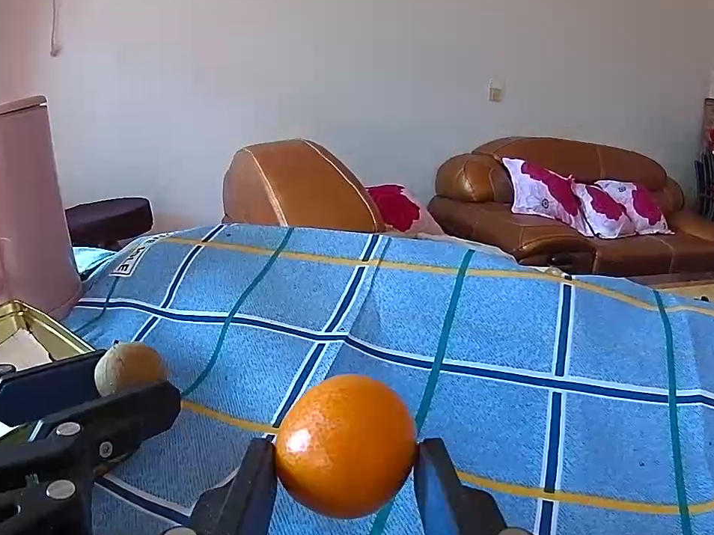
1. Am I right that the orange at (346, 440) is wider than 0.07 metres?
a. Yes
b. No
b. No
2. How far off is the blue checked cloth at (584, 393) from whoever took this picture?
a. 0.455 metres
b. 0.249 metres
c. 1.517 metres
d. 0.830 metres
b. 0.249 metres
3. Estimate the true distance between the orange at (346, 440) and the blue checked cloth at (584, 393).
a. 0.203 metres
b. 0.447 metres
c. 2.158 metres
d. 0.982 metres
a. 0.203 metres
